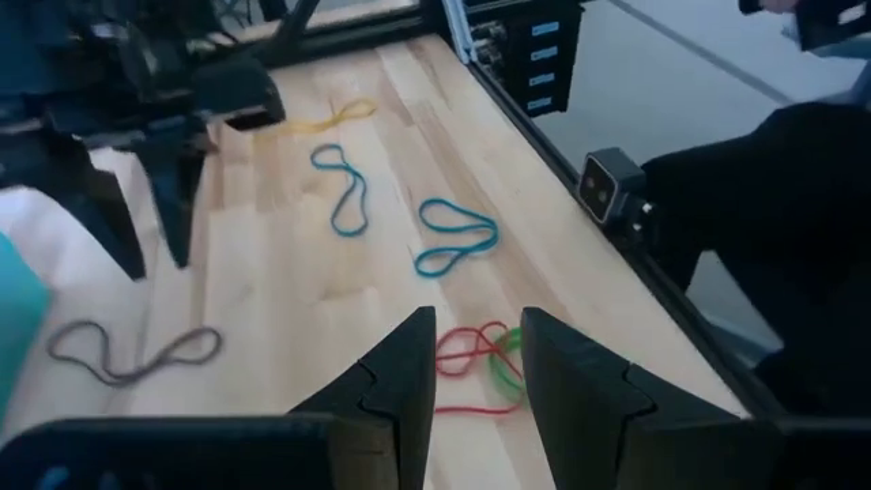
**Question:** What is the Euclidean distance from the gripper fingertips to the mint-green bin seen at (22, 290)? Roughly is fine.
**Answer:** ~394 millimetres

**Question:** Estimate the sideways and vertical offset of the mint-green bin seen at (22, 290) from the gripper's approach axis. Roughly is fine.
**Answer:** left: 327 millimetres; down: 87 millimetres

